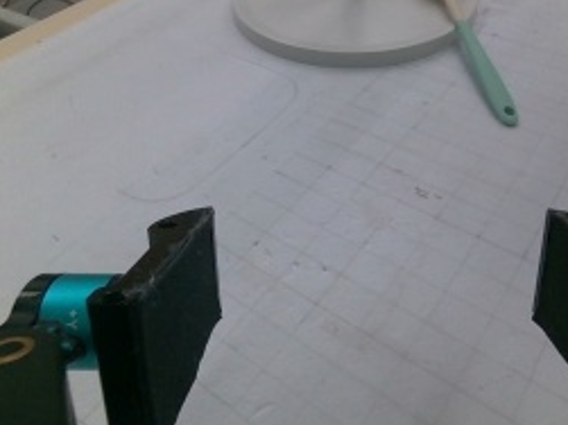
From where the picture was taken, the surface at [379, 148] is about 29.6 centimetres away.
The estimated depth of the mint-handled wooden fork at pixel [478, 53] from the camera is 33.4 centimetres.
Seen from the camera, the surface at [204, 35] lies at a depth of 40.6 centimetres.
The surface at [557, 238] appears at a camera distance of 9.7 centimetres.
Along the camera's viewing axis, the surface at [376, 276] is 23.5 centimetres out.
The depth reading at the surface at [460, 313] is 21.7 centimetres.
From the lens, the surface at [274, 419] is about 19.6 centimetres away.
